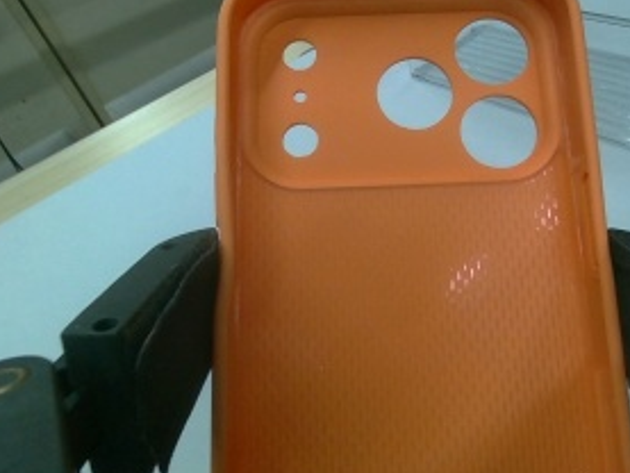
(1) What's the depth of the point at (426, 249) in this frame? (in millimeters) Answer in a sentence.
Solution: The distance between the lens and the point at (426, 249) is 93 mm.
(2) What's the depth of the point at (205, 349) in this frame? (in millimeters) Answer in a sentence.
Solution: The distance between the lens and the point at (205, 349) is 87 mm.
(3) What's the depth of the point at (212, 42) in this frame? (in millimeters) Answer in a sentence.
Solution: The distance between the lens and the point at (212, 42) is 1591 mm.
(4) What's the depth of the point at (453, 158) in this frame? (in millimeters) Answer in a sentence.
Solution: The distance between the lens and the point at (453, 158) is 96 mm.
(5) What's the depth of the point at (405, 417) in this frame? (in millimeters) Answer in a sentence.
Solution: The distance between the lens and the point at (405, 417) is 88 mm.
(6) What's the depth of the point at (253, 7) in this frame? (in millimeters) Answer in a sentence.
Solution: The distance between the lens and the point at (253, 7) is 99 mm.
